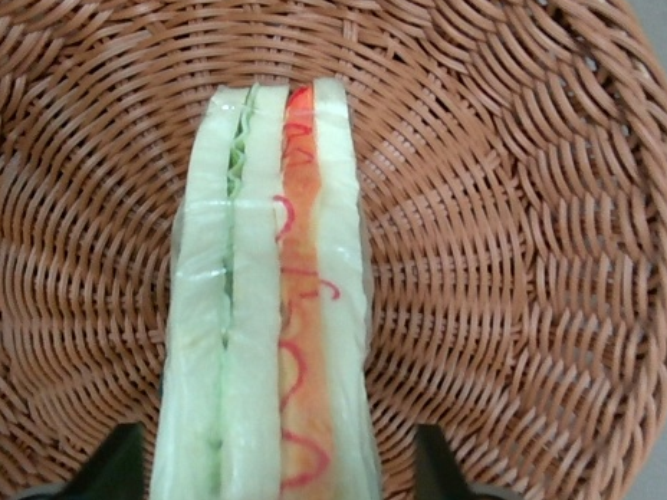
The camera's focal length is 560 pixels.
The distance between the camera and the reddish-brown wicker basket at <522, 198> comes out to 22 cm.
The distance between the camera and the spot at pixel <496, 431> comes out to 22 cm.
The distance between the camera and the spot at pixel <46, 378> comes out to 22 cm.
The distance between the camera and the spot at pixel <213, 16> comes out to 20 cm.
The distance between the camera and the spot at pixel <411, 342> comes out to 22 cm.
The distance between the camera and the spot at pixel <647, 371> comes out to 19 cm.
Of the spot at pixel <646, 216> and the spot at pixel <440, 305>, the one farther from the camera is the spot at pixel <440, 305>.
